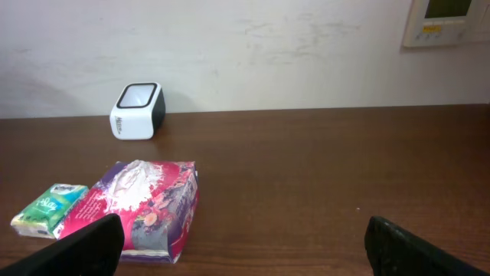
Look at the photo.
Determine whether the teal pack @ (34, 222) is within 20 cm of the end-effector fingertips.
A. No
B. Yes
A. No

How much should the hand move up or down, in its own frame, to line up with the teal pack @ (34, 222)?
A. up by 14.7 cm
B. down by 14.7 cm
B. down by 14.7 cm

